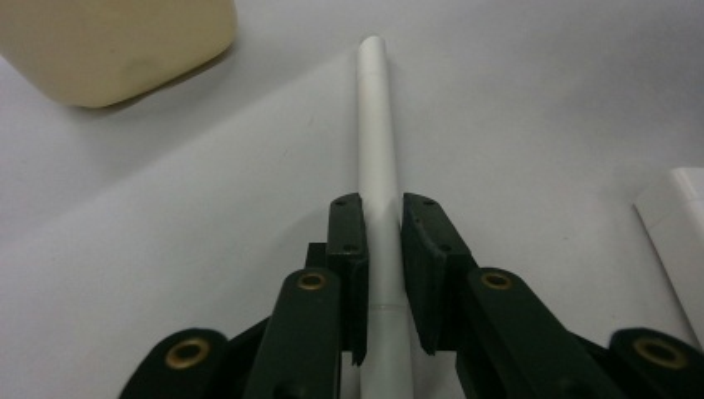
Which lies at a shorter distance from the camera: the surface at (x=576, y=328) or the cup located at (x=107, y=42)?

surface at (x=576, y=328)

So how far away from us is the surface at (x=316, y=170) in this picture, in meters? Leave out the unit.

0.134

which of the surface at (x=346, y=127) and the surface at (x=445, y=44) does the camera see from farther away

surface at (x=445, y=44)

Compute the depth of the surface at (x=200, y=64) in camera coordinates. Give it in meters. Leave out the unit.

0.158

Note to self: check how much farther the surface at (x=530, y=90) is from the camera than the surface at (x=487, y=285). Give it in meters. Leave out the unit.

0.093

